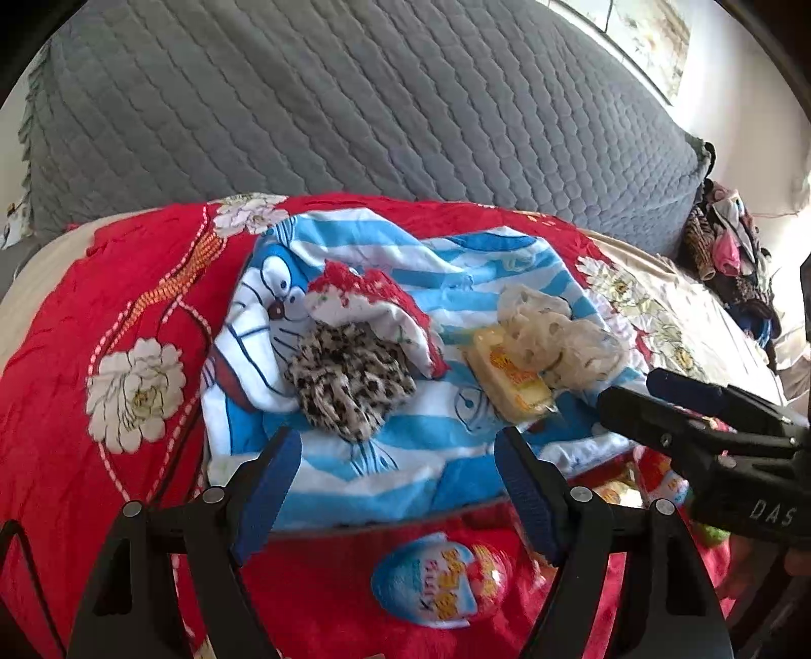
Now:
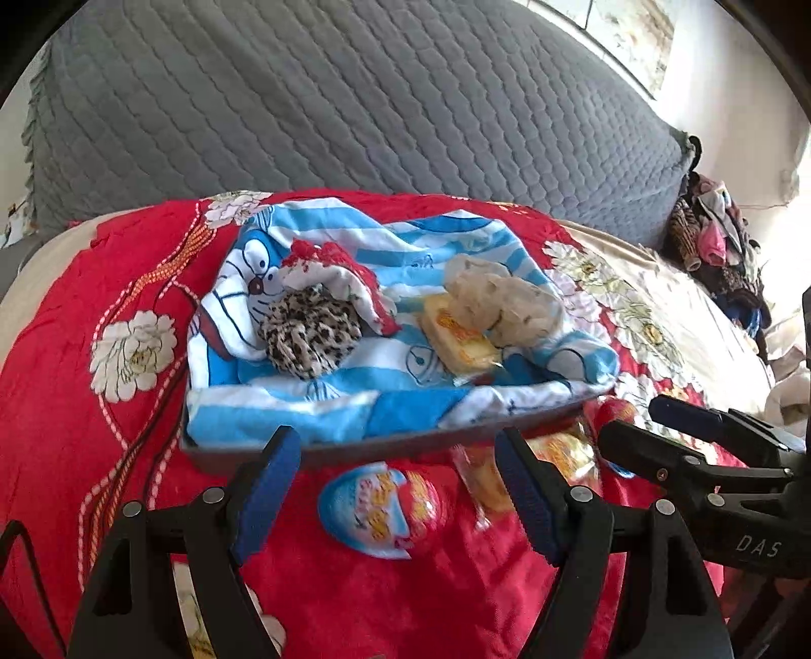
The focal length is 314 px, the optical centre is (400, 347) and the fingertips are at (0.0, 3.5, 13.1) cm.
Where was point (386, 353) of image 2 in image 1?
[435, 398]
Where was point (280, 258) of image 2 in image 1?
[304, 279]
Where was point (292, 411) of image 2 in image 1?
[347, 495]
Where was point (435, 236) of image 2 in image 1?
[476, 255]
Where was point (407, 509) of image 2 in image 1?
[477, 588]
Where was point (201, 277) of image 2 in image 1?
[211, 297]
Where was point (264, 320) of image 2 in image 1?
[293, 361]
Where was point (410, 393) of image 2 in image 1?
[477, 458]
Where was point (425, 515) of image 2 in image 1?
[493, 591]
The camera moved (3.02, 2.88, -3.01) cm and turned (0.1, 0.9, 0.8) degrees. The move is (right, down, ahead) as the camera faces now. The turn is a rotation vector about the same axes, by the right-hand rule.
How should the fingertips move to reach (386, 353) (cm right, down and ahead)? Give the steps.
Same point in image 1: (435, 398)
Lens distortion: small
Corrected for the turn = (435, 398) rotated by (-0.1, -0.9, -0.8) degrees = (431, 398)
Shift in x = 431 - 386 = 45 px
Pixels from centre = 431 - 400 = 31 px
Depth = (focal length * move right - pixels from centre * move ahead) / shift = (314 * 3.02 - 31 * (-3.01)) / 45 = (948.28 - (-93.31)) / 45 = 1041.59 / 45 = 23.1 cm
Right of the camera = (x - centre x) * depth / focal length = (386 - 400) * 23.1 / 314 = -1.0 cm
Down from the camera = (y - centre y) * depth / focal length = (353 - 347) * 23.1 / 314 = 0.4 cm
Offset = (right, down, depth) - fingertips = (-1.0, 0.4, 23.1) - (0.0, 3.5, 13.1) = (-1.0, -3.1, 10.0) cm
Would closing now pinch that exact spot? no
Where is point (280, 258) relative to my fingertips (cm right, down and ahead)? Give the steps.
Same point in image 1: (304, 279)
Lens distortion: too large to triangulate
Depth ~ 28.3 cm
Right of the camera ~ -11.8 cm
Down from the camera ~ -8.7 cm
Offset = (right, down, depth) - fingertips = (-11.8, -8.7, 28.3) - (0.0, 3.5, 13.1) = (-11.8, -12.2, 15.2) cm
Would closing now pinch that exact spot? no
